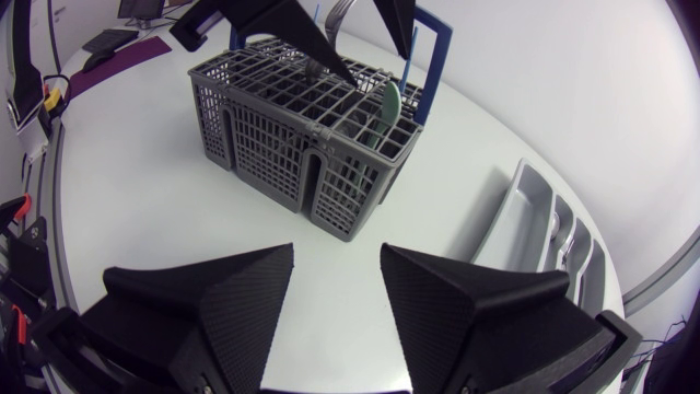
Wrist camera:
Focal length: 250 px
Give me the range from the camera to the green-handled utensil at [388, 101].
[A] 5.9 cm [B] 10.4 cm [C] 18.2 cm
C

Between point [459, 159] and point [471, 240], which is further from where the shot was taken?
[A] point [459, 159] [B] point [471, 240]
A

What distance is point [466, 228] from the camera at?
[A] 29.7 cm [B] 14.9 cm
A

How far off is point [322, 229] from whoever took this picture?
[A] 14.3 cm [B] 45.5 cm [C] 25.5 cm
C

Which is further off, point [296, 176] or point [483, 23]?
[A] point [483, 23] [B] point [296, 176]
A

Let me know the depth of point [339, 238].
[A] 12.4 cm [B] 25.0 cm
B

